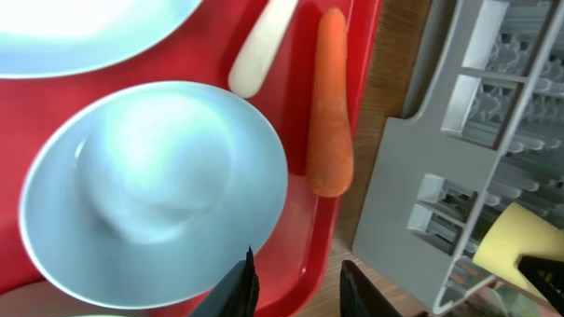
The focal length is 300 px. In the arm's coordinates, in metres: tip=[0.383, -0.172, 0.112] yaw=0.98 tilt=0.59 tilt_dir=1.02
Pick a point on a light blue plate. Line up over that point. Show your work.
Light blue plate: at (154, 194)
Going straight down, the gripper lands at: (189, 155)
Offset right in the picture ≈ -0.024 m
Offset up in the picture ≈ -0.020 m
Picture right, in the arm's axes = (cos(yaw), sin(yaw)) = (cos(0.98), sin(0.98)) = (0.557, 0.830)
Picture up, in the arm's axes = (-sin(yaw), cos(yaw)) = (-0.830, 0.557)
Move = offset right × picture right + offset up × picture up = -0.024 × (0.557, 0.830) + (-0.020) × (-0.830, 0.557) = (0.003, -0.031) m
New position = tip + move = (0.383, -0.172) + (0.003, -0.031) = (0.386, -0.203) m
Length of the move = √(0.003² + (-0.031)²) = 0.031 m
Lined up already (within 0.02 m)? 0.031 ≥ 0.02, so no
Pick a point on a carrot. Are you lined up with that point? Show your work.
Carrot: at (330, 155)
Going straight down, the gripper lands at: (189, 155)
Offset right in the picture ≈ 0.091 m
Offset up in the picture ≈ -0.012 m
Picture right, in the arm's axes = (cos(yaw), sin(yaw)) = (cos(0.98), sin(0.98)) = (0.557, 0.830)
Picture up, in the arm's axes = (-sin(yaw), cos(yaw)) = (-0.830, 0.557)
Move = offset right × picture right + offset up × picture up = 0.091 × (0.557, 0.830) + (-0.012) × (-0.830, 0.557) = (0.061, 0.069) m
New position = tip + move = (0.383, -0.172) + (0.061, 0.069) = (0.444, -0.103) m
Length of the move = √(0.061² + 0.069²) = 0.092 m
Lined up (within 0.02 m)? 0.092 ≥ 0.02, so no
